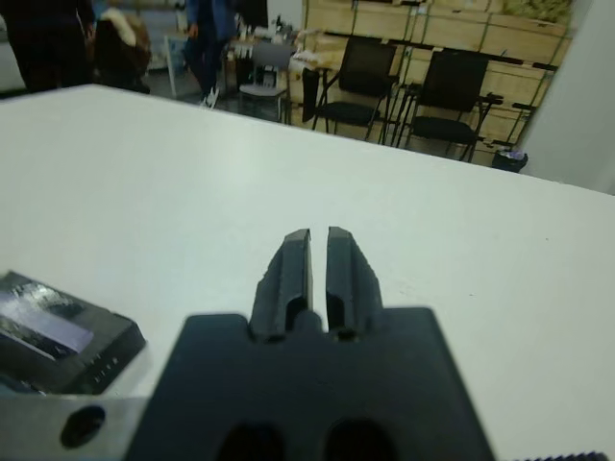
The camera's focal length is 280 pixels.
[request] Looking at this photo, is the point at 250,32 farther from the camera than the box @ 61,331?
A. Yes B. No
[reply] A.
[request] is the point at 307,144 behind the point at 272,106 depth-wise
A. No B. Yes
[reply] A.
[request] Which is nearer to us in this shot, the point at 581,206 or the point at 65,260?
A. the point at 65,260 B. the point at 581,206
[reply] A.
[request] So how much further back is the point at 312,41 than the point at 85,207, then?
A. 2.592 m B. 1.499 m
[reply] A.
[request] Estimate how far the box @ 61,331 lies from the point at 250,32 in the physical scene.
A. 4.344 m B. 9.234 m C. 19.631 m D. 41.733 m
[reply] A.
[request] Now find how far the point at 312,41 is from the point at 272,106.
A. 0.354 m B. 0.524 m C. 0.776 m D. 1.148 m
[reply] C.
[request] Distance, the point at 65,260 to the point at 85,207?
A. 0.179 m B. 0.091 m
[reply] B.
